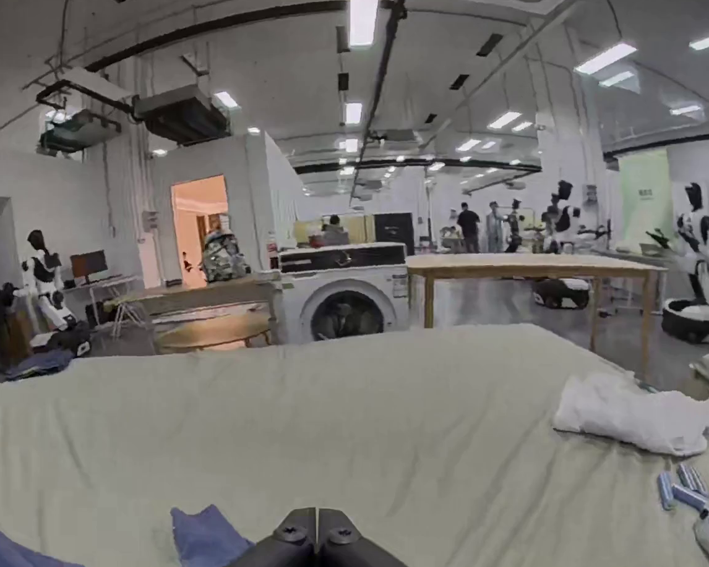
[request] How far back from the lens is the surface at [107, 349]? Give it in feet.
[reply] About 11.3 ft.
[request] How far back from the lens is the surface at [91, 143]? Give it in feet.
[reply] About 16.5 ft.
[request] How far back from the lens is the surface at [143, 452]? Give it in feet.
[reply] About 1.6 ft.
